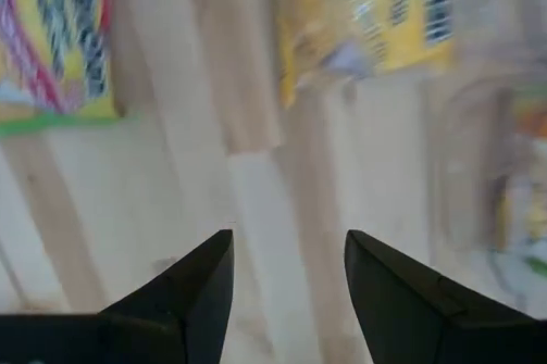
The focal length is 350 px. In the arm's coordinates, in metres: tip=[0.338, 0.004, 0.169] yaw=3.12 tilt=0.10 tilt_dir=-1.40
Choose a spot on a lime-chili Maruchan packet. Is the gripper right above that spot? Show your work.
Lime-chili Maruchan packet: pixel (25, 35)
Where the gripper would land: (276, 152)
Gap right in the image ≈ -0.159 m
Gap up in the image ≈ 0.081 m
Image right, in the arm's axes = (cos(yaw), sin(yaw)) = (cos(3.12), sin(3.12)) = (-1.000, 0.022)
Image up, in the arm's axes = (-sin(yaw), cos(yaw)) = (-0.022, -1.000)
Move = gap right × image right + gap up × image up = -0.159 × (-1.000, 0.022) + 0.081 × (-0.022, -1.000) = (0.157, -0.084) m
Goal = tip + move = (0.338, 0.004) + (0.157, -0.084) = (0.495, -0.080) m
Length of the move = √(0.157² + (-0.084)²) = 0.178 m
Lined up (within 0.02 m)? 0.178 ≥ 0.02, so no
